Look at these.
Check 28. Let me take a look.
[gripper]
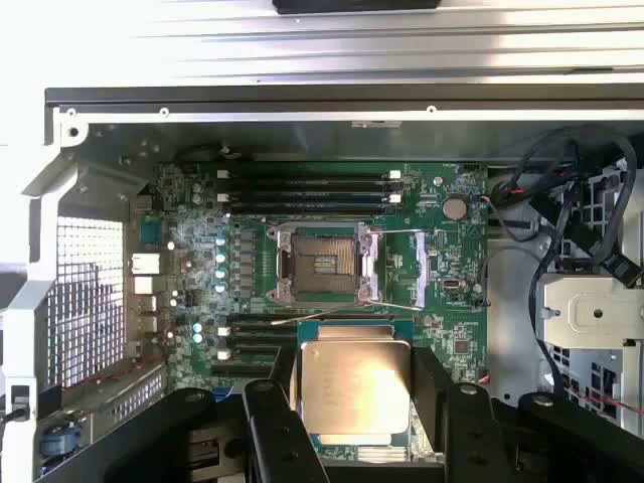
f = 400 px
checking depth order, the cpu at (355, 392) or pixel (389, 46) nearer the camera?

the cpu at (355, 392)

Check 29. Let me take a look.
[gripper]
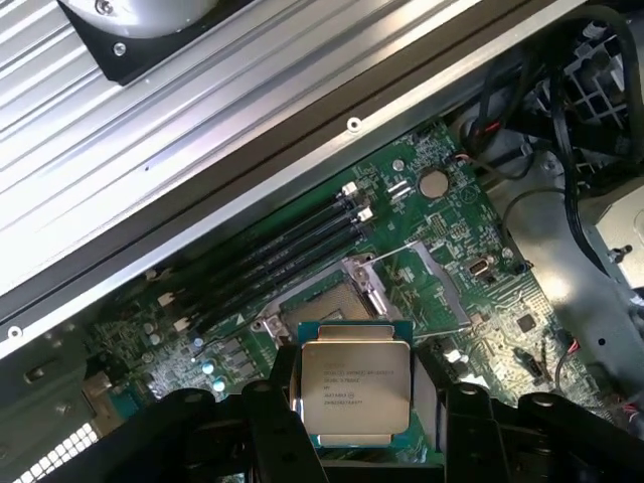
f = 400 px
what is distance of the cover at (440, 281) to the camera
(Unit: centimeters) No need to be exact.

roughly 28 centimetres

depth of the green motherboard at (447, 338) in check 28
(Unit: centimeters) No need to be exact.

roughly 35 centimetres

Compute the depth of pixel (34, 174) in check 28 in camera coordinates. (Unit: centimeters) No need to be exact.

roughly 21 centimetres

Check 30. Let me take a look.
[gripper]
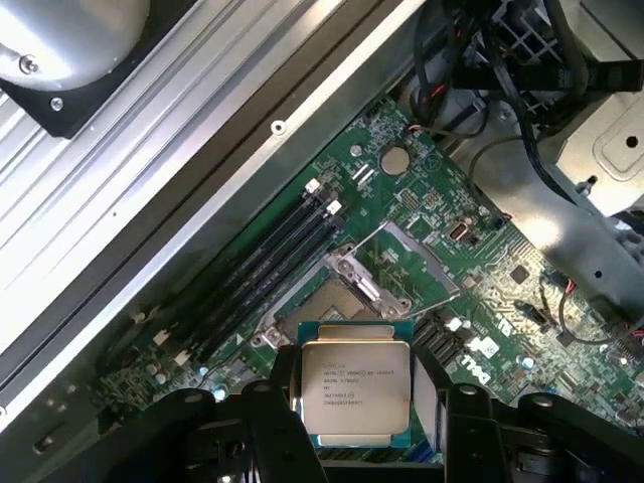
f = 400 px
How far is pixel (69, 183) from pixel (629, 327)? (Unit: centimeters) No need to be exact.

roughly 43 centimetres

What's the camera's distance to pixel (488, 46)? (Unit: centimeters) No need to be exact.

roughly 23 centimetres

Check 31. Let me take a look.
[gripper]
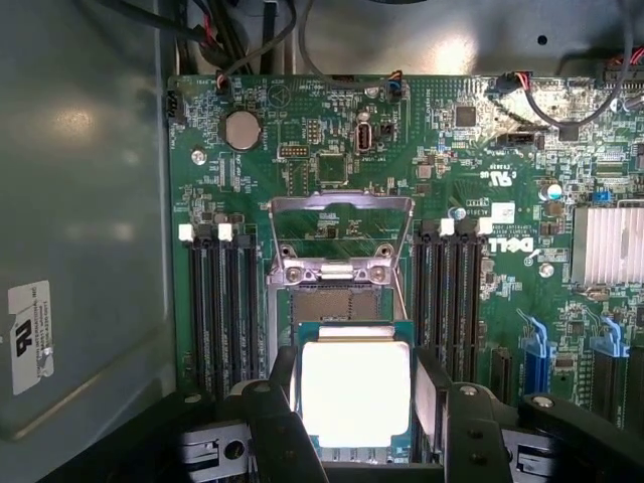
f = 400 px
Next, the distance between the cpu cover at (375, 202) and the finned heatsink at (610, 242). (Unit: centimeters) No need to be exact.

roughly 14 centimetres

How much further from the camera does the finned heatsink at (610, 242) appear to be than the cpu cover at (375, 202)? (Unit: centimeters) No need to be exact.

roughly 5 centimetres

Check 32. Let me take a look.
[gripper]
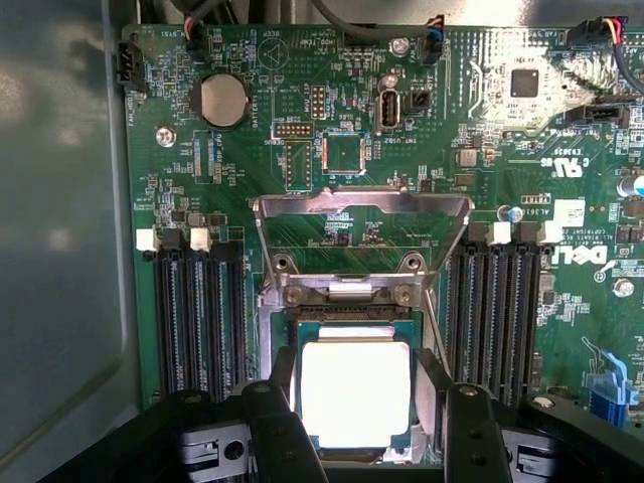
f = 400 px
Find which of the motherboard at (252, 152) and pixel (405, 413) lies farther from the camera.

the motherboard at (252, 152)

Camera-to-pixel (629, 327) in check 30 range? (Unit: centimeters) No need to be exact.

roughly 28 centimetres

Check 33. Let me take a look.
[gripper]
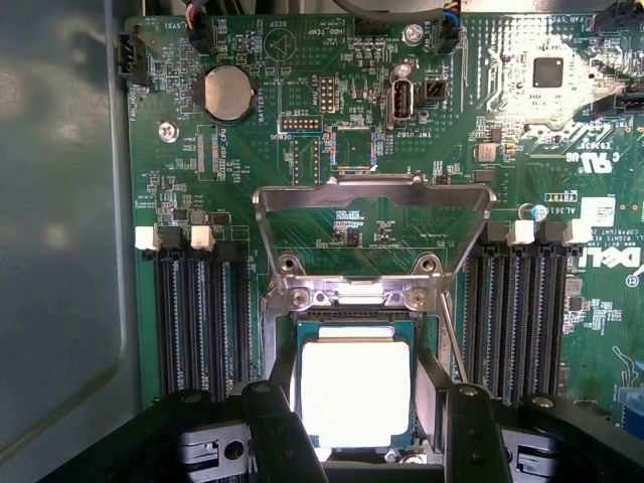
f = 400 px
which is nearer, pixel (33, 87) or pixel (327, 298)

pixel (33, 87)

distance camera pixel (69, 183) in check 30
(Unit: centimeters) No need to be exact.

roughly 30 centimetres

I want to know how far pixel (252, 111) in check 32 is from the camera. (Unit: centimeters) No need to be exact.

roughly 16 centimetres

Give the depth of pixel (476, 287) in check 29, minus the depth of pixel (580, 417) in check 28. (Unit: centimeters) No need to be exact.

19 centimetres

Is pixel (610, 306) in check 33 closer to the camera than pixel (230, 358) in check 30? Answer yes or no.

yes

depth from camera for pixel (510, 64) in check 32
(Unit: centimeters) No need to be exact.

roughly 16 centimetres

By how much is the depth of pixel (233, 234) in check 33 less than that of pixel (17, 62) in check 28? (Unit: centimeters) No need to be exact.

23 centimetres

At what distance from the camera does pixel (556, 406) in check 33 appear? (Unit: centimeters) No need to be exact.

roughly 10 centimetres

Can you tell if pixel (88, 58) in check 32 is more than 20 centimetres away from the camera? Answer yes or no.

no

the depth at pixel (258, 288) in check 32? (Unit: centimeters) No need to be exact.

roughly 17 centimetres

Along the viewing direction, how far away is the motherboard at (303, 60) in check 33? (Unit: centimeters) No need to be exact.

roughly 15 centimetres

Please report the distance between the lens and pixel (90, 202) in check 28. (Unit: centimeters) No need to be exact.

roughly 26 centimetres

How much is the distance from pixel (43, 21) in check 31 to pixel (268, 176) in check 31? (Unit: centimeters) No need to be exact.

roughly 12 centimetres

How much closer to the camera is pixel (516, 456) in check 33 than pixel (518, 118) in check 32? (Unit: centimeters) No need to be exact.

7 centimetres

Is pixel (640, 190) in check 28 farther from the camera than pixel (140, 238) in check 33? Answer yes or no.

yes

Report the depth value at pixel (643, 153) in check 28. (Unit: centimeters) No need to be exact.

roughly 27 centimetres

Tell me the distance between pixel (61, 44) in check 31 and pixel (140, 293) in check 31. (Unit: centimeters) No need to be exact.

roughly 11 centimetres

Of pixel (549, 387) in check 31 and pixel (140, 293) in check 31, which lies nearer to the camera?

pixel (140, 293) in check 31

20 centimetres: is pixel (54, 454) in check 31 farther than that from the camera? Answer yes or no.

no

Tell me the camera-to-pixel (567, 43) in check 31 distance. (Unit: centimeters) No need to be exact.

roughly 23 centimetres

